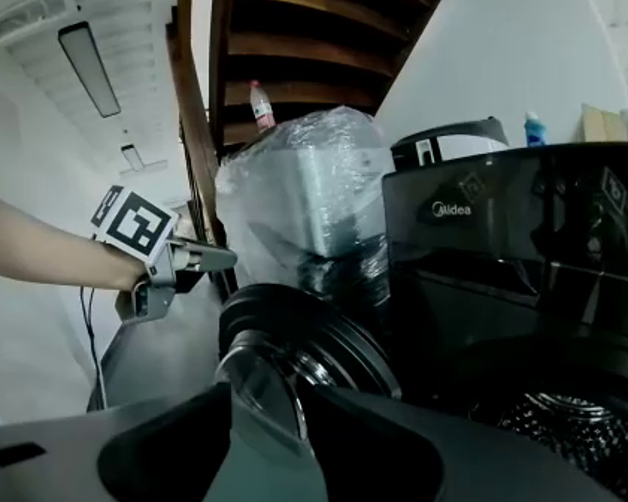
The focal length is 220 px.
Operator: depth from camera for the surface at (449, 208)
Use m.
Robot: 0.238 m or so.
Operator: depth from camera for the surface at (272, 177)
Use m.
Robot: 0.618 m or so.
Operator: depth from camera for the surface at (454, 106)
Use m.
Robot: 1.260 m or so.
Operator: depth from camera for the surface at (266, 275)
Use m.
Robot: 0.734 m or so.
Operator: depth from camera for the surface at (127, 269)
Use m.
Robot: 0.192 m or so.
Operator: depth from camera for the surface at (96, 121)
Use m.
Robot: 1.865 m or so.
